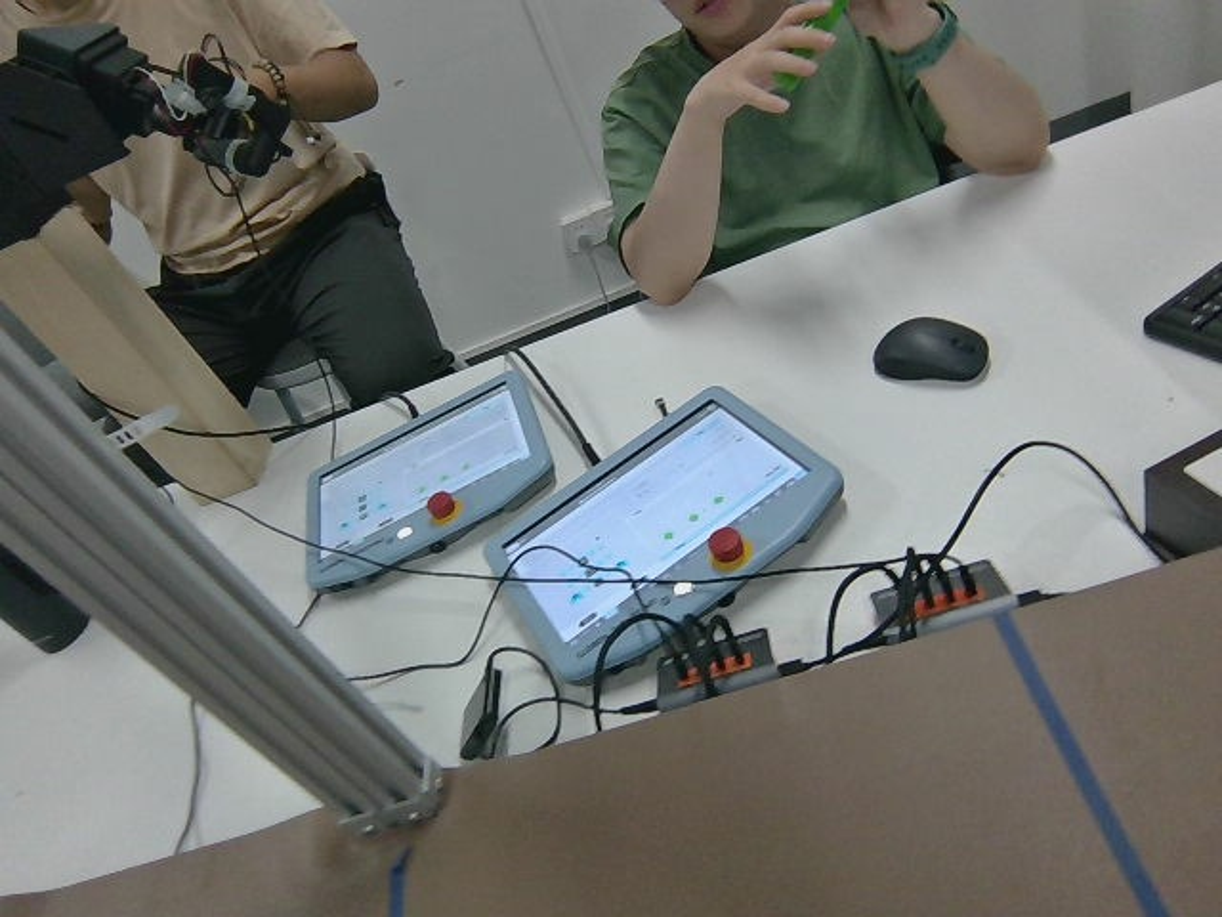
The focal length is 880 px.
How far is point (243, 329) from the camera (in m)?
1.522
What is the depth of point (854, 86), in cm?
110.3
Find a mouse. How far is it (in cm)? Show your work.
Location: (923, 348)
Edges: (877, 347), (988, 351)
Size in the image = √((988 - 877)² + (351 - 347)²) = 111 px
Real size ≈ 10.0 cm
Depth = focal length × real size / size in the image = 880 × 10.0 / 111 = 79.3 cm
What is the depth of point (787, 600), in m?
0.718
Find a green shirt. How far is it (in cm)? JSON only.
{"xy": [846, 153], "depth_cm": 111.2}
